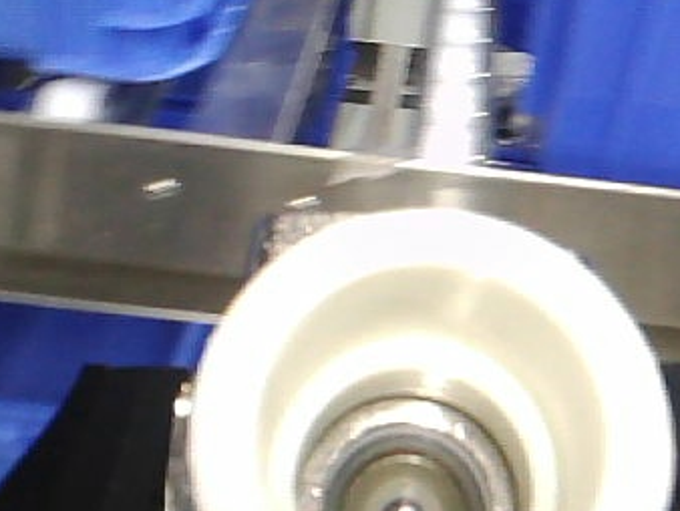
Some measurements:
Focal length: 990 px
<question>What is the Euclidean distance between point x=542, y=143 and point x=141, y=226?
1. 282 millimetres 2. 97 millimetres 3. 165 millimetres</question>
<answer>3.</answer>
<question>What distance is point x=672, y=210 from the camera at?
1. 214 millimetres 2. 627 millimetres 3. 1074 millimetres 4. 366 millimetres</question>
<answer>4.</answer>
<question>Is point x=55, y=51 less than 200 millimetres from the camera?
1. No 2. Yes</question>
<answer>1.</answer>
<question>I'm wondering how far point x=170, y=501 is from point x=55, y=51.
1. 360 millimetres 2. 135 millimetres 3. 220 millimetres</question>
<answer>1.</answer>
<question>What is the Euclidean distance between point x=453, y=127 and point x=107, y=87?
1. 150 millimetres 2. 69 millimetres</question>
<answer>1.</answer>
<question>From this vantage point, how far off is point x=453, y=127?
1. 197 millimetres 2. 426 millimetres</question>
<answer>2.</answer>
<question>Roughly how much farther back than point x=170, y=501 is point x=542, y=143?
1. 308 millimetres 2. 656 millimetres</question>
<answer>1.</answer>
